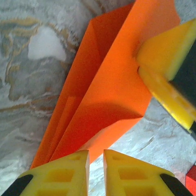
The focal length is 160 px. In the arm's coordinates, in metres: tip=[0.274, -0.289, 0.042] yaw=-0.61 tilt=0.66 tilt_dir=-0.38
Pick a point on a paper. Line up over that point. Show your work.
Paper: at (107, 94)
Going straight down, the gripper lands at: (84, 149)
Error right in the picture ≈ 0.020 m
Error up in the picture ≈ 0.032 m
Picture right, in the arm's axes = (cos(yaw), sin(yaw)) = (cos(-0.61), sin(-0.61)) = (0.820, -0.573)
Picture up, in the arm's axes = (-sin(yaw), cos(yaw)) = (0.573, 0.820)
Move = error right × picture right + error up × picture up = 0.020 × (0.820, -0.573) + 0.032 × (0.573, 0.820) = (0.035, 0.015) m
New position = tip + move = (0.274, -0.289) + (0.035, 0.015) = (0.309, -0.274) m
Distance to move = √(0.035² + 0.015²) = 0.038 m
Lined up before moving (within 0.02 m)? 0.038 ≥ 0.02, so no
